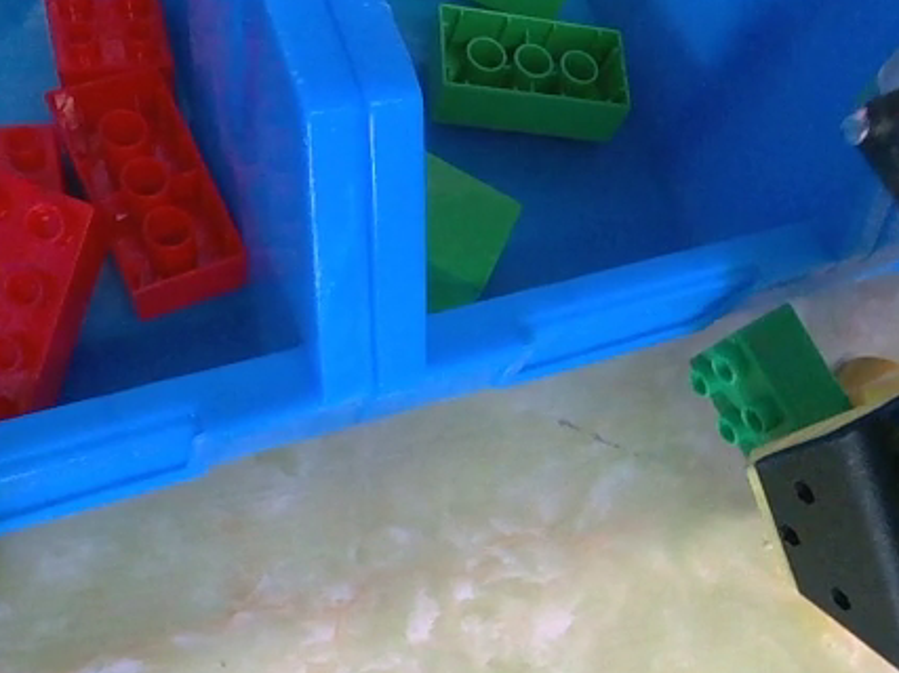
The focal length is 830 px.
Suppose the green brick @ (769, 383) gets carried past the long green lego @ (531, 76) to its far side. Would it go left or right across the image?
a: left
b: right
a
With y growing downward, would a filter keeping objects whose y is smaller than the y of the long green lego @ (531, 76) keep the green brick @ (769, 383)?
a: yes
b: no
b
Which way would you flick the green brick @ (769, 383), left or right from the camera's view, to shrink its gap to the long green lego @ (531, 76)?
a: left
b: right
a
In top-left-origin pixel coordinates, would checking whether the y of the green brick @ (769, 383) is below the y of the long green lego @ (531, 76) numerically return true?
a: no
b: yes
a
